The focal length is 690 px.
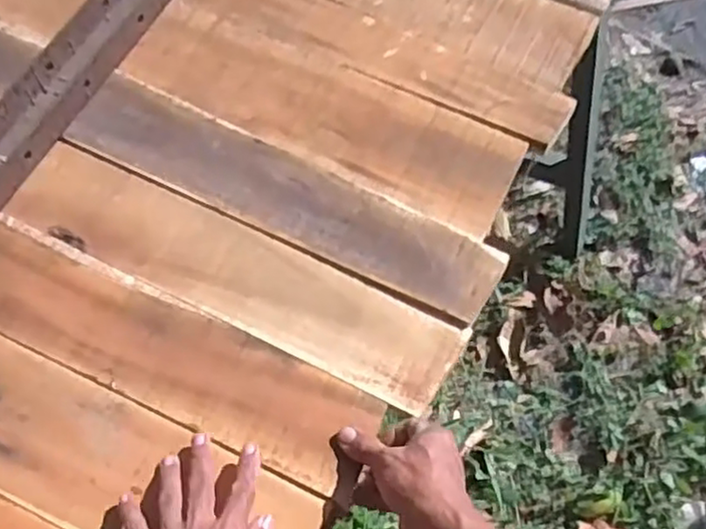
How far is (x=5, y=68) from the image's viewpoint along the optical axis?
30.32 inches

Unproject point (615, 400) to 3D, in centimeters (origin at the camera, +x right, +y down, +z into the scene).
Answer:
(51.7, 27.7, 140.2)

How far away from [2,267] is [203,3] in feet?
1.257

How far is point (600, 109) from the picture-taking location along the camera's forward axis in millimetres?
1910

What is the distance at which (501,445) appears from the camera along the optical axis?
4.431 ft

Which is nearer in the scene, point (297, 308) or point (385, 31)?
point (297, 308)

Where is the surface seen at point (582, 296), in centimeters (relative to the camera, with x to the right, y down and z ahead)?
(48.2, 7.7, 152.6)

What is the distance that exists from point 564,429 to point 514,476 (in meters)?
0.148

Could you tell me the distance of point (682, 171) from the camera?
1804 millimetres

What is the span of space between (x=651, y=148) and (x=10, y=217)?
1579 millimetres

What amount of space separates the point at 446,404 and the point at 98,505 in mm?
935

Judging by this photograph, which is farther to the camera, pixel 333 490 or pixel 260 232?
pixel 260 232

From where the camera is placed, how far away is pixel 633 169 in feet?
5.800

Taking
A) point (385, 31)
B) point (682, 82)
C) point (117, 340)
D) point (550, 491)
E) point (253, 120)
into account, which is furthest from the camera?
point (682, 82)

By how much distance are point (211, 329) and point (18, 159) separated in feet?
0.868

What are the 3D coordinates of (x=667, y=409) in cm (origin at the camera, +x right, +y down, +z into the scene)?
(61.1, 29.2, 138.8)

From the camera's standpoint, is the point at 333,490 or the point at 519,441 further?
the point at 519,441

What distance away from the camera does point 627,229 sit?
5.471 feet

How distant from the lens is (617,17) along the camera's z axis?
2202mm

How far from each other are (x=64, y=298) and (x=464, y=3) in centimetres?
54.1

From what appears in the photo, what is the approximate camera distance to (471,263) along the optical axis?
2.181 feet

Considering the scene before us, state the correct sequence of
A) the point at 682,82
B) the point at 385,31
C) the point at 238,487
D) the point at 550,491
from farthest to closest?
the point at 682,82 → the point at 550,491 → the point at 385,31 → the point at 238,487

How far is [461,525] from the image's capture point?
461 millimetres
